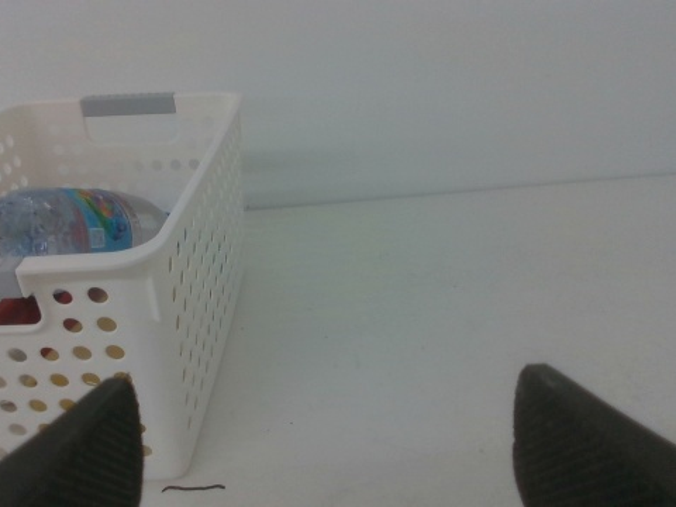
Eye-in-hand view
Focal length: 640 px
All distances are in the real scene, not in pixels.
Q: Measure how far pixel (164, 182) and pixel (258, 375) are from each other. Round it.
A: ~7 inches
Q: Estimate the true distance between the can at (3, 311) and the dustbin at (193, 254). Round it.
A: ~4 inches
Q: Camera distance of the can at (3, 311)? Round it.
A: ~12 inches
Q: Range to the dustbin at (193, 254)? Round it.
A: ~12 inches
Q: So how far away from us is pixel (669, 35) in this picture? Round it.
A: ~24 inches
Q: pixel (145, 423) further than 7 inches from cam
A: yes
